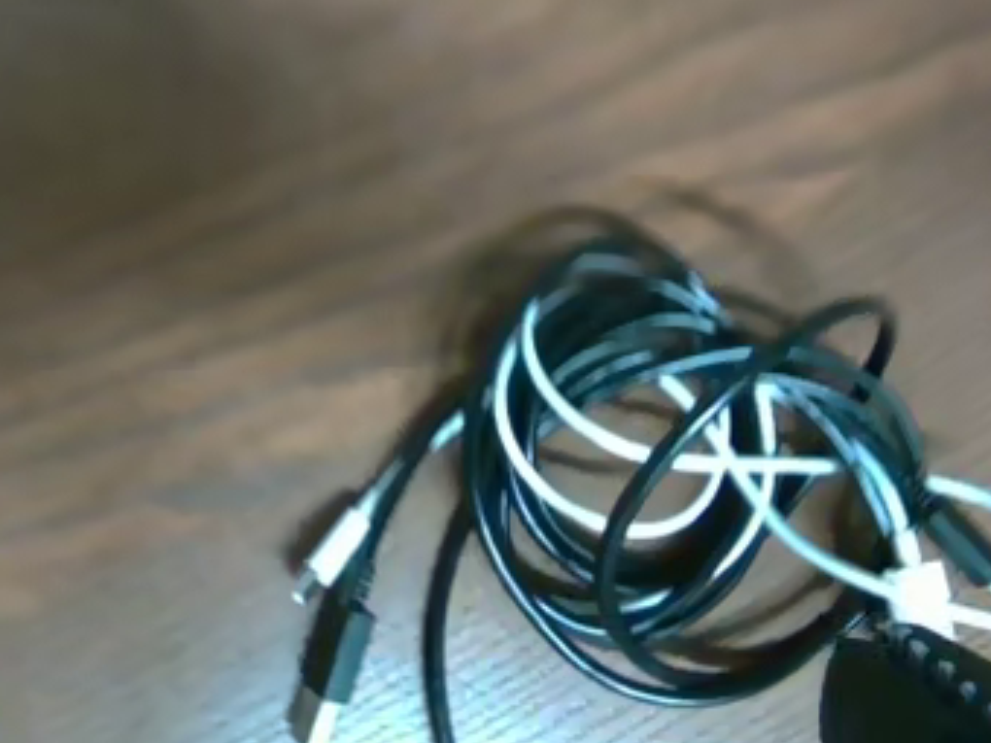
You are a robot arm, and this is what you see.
axial distance tip to the silvery plug at <336, 665> ... 8.7cm.
hand lateral shift for the silvery plug at <336, 665> ... Left by 1.5cm.
